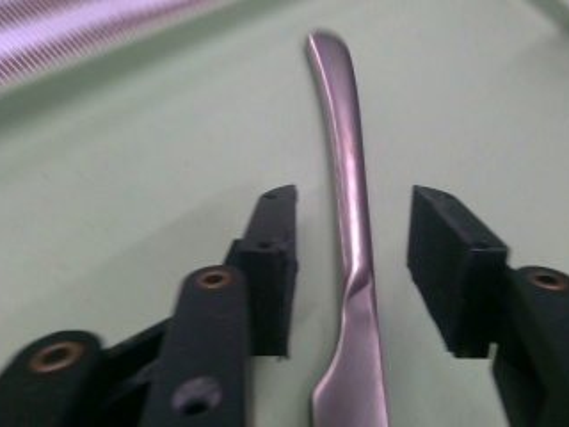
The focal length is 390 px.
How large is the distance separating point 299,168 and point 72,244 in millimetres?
73

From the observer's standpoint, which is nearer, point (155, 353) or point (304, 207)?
point (155, 353)

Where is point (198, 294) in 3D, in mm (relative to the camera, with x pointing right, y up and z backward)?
(-15, -14, -68)

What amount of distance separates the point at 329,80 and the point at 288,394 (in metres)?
0.117

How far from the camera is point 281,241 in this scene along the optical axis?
0.253 ft

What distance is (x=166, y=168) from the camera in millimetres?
125

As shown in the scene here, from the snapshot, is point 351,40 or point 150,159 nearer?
point 150,159

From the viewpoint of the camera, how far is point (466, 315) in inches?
2.93

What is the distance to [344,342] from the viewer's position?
11.2cm

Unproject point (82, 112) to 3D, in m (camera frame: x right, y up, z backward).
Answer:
(-0.063, 0.032, -0.126)

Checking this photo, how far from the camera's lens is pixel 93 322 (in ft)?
0.332

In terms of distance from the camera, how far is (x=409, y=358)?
115 millimetres

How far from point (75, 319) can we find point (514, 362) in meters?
0.100

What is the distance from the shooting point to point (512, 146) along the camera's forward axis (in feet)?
0.558

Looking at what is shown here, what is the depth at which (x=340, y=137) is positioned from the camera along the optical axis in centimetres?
14.6

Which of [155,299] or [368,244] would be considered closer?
[155,299]

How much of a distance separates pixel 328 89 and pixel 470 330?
0.361 ft

